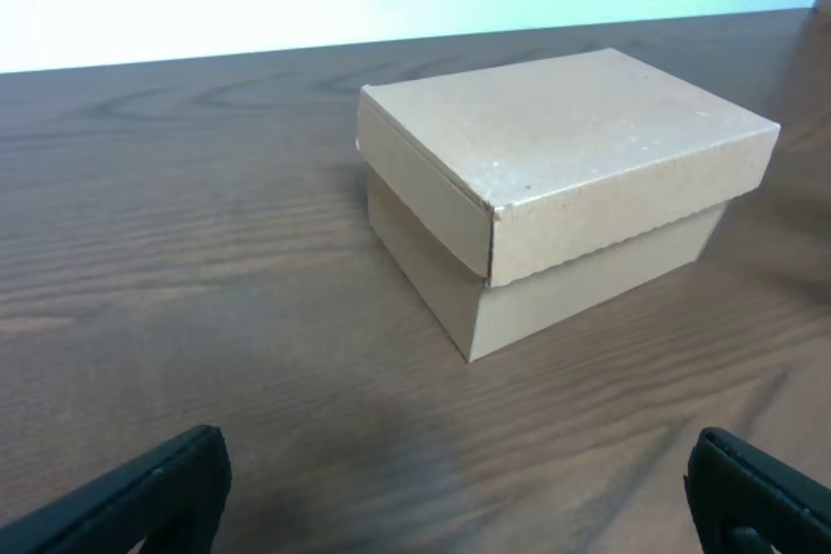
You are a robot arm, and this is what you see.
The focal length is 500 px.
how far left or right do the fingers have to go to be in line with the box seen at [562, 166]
49 mm right
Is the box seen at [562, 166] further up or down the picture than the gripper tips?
up
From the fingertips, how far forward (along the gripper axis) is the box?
154 mm
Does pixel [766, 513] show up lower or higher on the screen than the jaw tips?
lower
